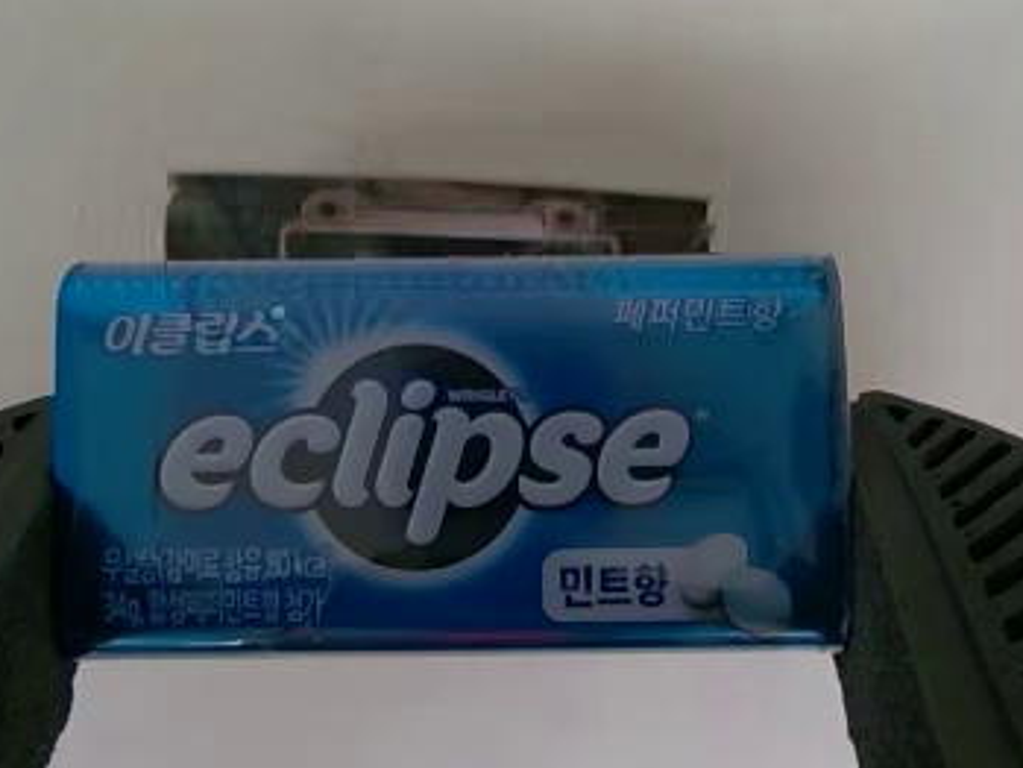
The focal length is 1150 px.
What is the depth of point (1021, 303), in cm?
14.8
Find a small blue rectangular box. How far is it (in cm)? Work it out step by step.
Position in the image: (514, 449)
Edge pixels: (53, 457), (847, 451)
Apparent span = √((847 - 53)² + (457 - 451)²) = 794 px
Real span ≈ 7.4 cm
Distance from the camera = focal length × real span / apparent span = 1150 × 7.4 / 794 = 10.7 cm
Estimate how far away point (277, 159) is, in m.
0.142
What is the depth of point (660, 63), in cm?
14.4
